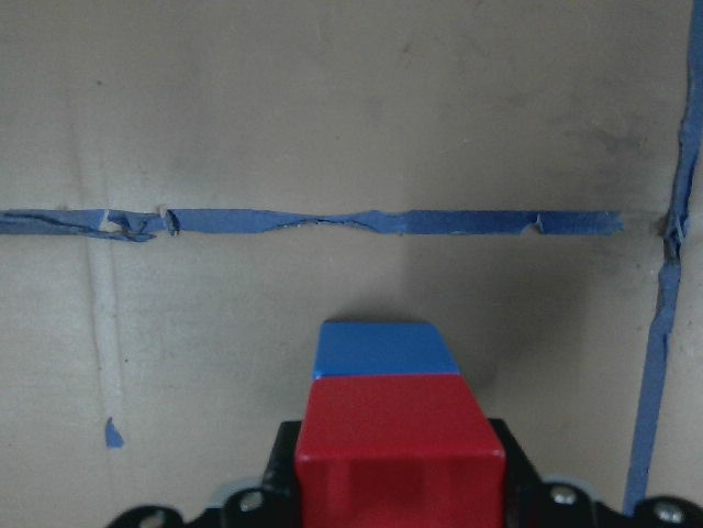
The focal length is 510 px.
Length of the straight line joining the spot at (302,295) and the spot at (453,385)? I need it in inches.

3.2

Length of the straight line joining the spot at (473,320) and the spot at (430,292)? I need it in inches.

0.9

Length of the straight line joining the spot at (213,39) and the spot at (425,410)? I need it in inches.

6.1

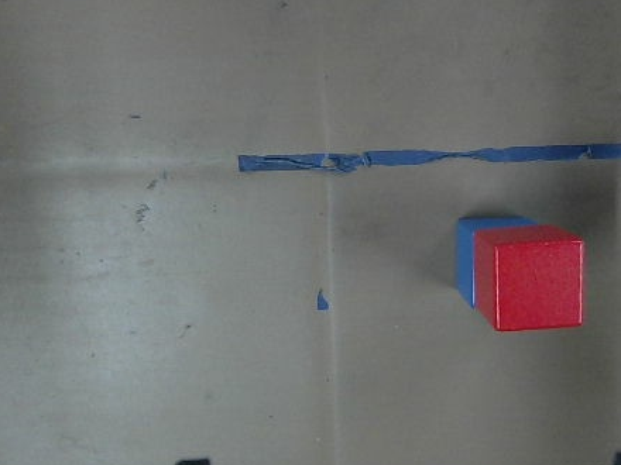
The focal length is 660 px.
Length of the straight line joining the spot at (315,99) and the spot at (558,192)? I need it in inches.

6.8

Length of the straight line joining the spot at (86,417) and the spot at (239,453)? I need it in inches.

4.2

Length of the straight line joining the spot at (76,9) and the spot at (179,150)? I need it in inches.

4.1

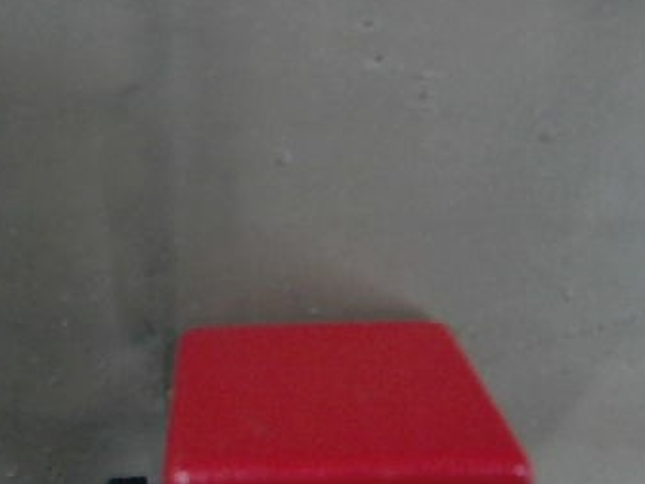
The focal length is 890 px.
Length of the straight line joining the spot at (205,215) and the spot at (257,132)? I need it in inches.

0.7

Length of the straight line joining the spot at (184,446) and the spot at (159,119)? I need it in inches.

2.4

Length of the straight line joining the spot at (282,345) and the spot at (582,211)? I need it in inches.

2.4

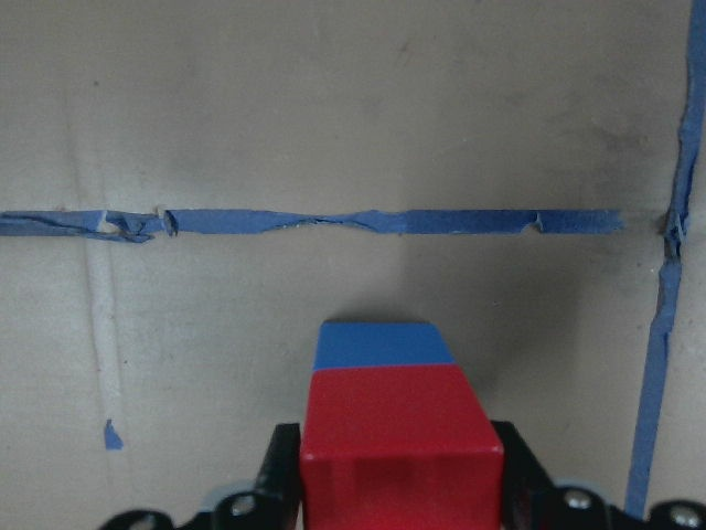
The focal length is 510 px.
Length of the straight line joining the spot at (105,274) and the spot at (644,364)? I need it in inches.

9.2

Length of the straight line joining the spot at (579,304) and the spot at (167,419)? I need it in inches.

7.3

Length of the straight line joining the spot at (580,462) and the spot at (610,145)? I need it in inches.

5.6

